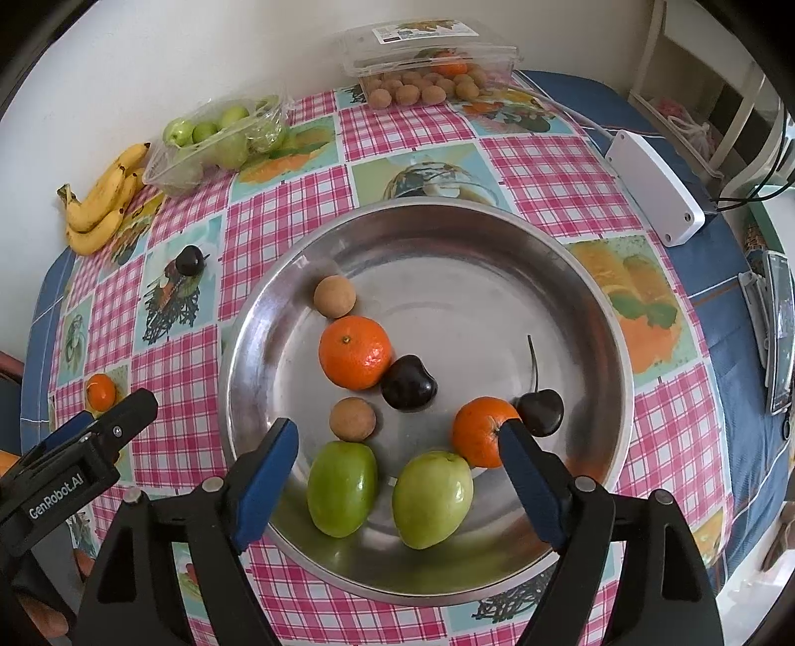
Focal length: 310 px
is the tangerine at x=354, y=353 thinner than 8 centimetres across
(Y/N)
Y.
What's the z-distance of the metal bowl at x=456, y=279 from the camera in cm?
The metal bowl at x=456, y=279 lies at roughly 19.3 centimetres from the camera.
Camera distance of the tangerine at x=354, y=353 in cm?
The tangerine at x=354, y=353 is at a depth of 15.4 centimetres.
